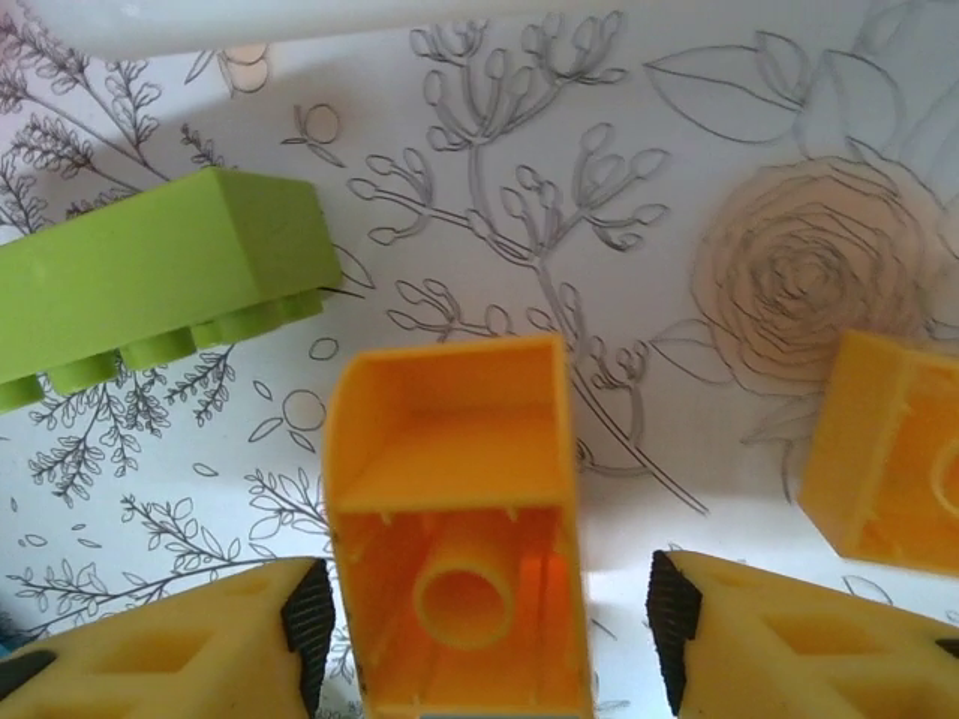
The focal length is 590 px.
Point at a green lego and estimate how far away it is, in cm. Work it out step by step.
Location: (150, 277)
Edge pixels: (127, 200), (176, 359)
Span in the image = sqrt((176 - 127)^2 + (359 - 200)^2) = 166 px
Actual span: about 2.4 cm
Depth = focal length * actual span / span in the image = 590 * 2.4 / 166 = 8.5 cm
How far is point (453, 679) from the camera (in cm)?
8.8
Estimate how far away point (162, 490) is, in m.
0.127
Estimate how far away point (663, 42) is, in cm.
9.4
